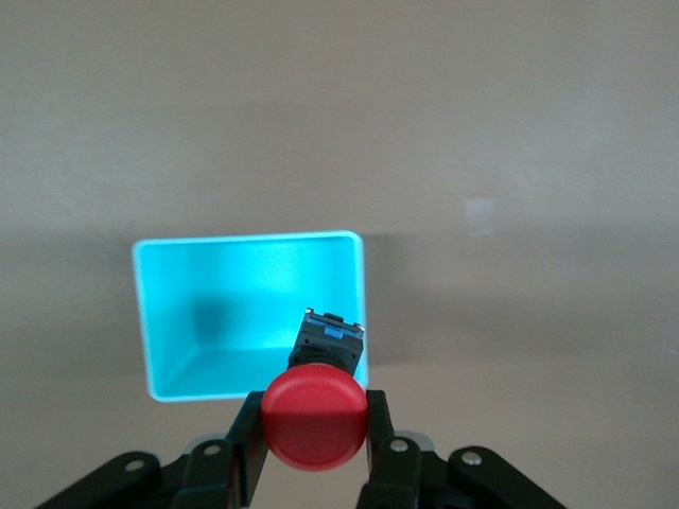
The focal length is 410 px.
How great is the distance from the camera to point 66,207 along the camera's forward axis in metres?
0.318

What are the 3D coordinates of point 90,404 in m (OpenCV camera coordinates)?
(-0.210, 0.121, 0.340)

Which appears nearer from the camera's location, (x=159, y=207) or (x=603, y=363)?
(x=159, y=207)

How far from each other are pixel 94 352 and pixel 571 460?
421 mm

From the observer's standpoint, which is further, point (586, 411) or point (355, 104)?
point (586, 411)

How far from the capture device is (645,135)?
0.327 meters

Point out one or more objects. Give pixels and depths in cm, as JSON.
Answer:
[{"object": "red cap", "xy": [316, 413], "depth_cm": 13.8}]

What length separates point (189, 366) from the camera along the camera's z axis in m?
0.311

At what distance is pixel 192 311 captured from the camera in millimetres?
329

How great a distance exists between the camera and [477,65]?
31.5cm

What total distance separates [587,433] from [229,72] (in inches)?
16.74

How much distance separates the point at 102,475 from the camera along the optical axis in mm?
103

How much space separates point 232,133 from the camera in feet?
1.033

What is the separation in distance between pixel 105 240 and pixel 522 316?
345 millimetres

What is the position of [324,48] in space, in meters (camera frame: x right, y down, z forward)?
(-0.014, -0.159, 0.309)

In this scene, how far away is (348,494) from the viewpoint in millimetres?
360

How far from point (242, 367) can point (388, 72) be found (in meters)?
0.251
